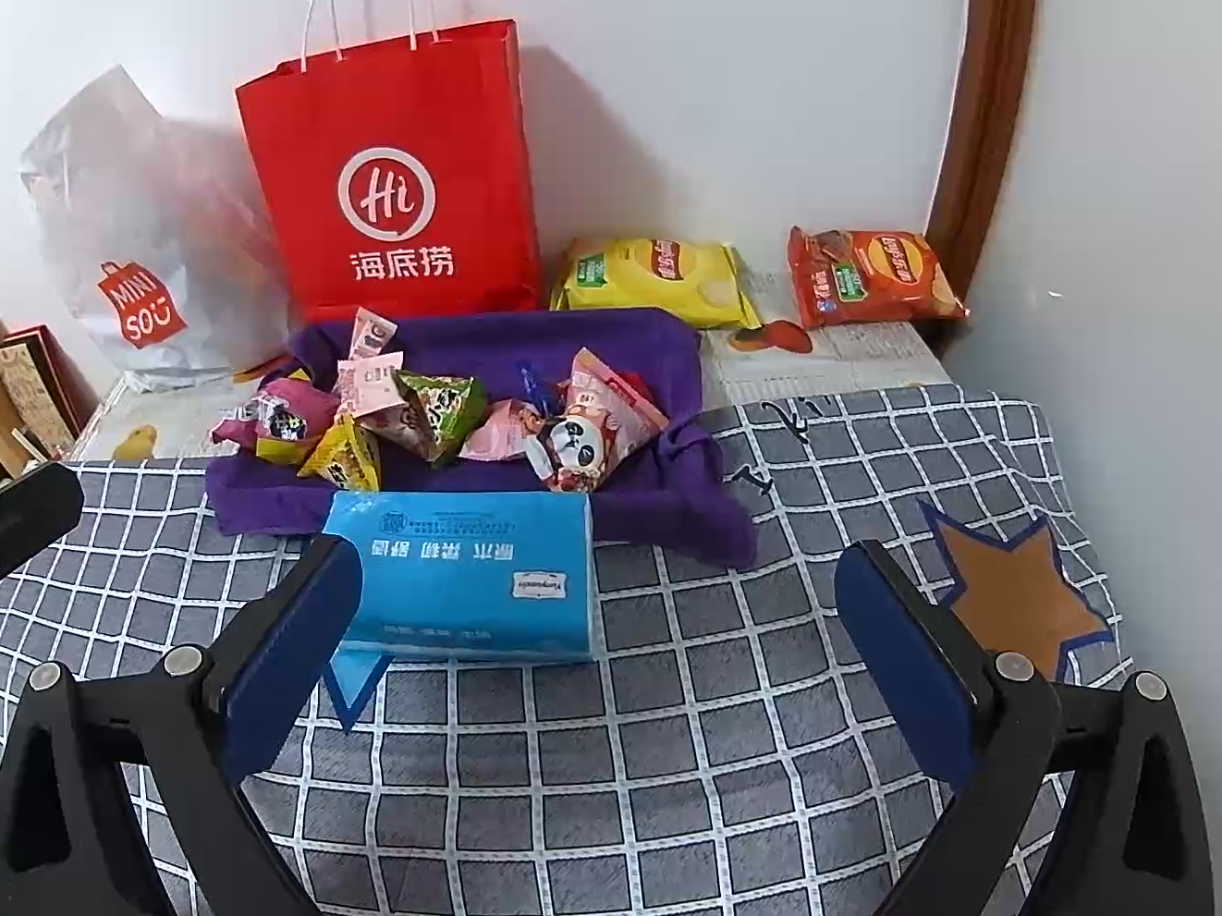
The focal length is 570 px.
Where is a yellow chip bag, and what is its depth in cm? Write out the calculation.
Location: (611, 274)
Edges: (563, 273), (740, 288)
Apparent span = √((740 − 563)² + (288 − 273)²) = 178 px
True span ≈ 16.7 cm
Distance = focal length × true span ÷ apparent span = 570 × 16.7 ÷ 178 = 53.5 cm
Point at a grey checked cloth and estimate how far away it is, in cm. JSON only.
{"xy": [708, 787], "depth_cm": 22.8}
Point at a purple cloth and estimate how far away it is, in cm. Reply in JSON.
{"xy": [667, 494], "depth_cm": 33.3}
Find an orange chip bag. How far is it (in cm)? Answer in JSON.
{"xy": [847, 274], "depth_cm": 52.4}
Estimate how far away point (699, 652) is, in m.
0.290
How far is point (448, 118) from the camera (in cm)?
37.9
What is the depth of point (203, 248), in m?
0.406
